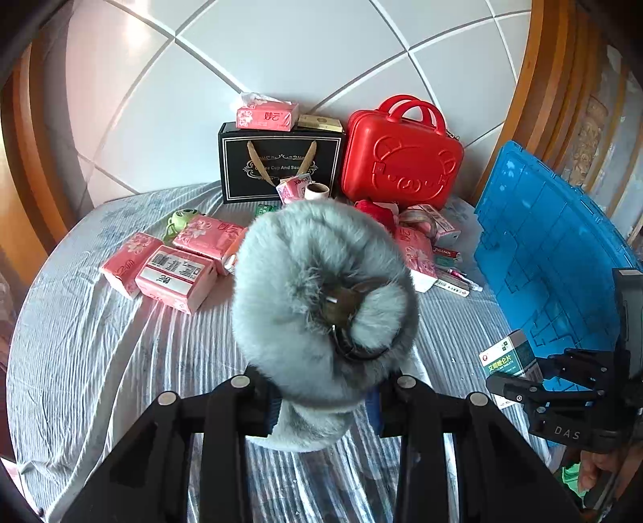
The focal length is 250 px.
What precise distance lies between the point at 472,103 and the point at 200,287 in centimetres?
94.0

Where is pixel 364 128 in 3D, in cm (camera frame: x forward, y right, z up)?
(45.3, 9.1, 30.4)

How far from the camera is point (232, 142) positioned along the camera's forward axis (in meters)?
0.44

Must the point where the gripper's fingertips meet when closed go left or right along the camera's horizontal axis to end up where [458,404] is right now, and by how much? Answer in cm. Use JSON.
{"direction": "right", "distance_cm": 4.8}

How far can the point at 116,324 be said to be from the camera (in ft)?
1.01

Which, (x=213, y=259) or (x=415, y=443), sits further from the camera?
(x=213, y=259)

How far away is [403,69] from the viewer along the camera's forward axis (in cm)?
48.2

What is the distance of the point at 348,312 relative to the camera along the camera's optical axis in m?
0.07

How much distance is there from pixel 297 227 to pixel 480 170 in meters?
1.05

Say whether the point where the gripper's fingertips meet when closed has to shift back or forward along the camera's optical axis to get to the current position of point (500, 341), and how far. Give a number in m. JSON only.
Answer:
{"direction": "forward", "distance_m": 0.029}

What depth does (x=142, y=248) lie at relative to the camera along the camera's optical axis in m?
0.36

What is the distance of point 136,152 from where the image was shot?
478mm

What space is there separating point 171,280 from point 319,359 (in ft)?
1.13

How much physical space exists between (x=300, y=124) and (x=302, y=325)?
53.3 cm

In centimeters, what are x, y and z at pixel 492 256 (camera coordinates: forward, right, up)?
(43.8, 36.7, 3.4)

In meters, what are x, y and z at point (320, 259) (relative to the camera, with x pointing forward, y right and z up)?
(0.071, 0.000, 0.004)

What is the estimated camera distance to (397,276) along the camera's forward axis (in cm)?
8.2

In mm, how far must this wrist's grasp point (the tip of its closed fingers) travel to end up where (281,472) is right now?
230

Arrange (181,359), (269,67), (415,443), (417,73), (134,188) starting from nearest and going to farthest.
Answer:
1. (415,443)
2. (181,359)
3. (269,67)
4. (417,73)
5. (134,188)

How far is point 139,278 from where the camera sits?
31.9 cm

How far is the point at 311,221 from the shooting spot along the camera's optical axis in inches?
3.00

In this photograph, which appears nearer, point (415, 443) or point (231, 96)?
point (415, 443)

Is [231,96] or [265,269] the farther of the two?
[231,96]

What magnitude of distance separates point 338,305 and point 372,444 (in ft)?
0.95

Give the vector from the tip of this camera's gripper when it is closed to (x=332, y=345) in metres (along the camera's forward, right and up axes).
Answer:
(-0.061, 0.003, 0.014)

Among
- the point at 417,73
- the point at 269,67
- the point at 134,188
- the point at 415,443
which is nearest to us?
the point at 415,443
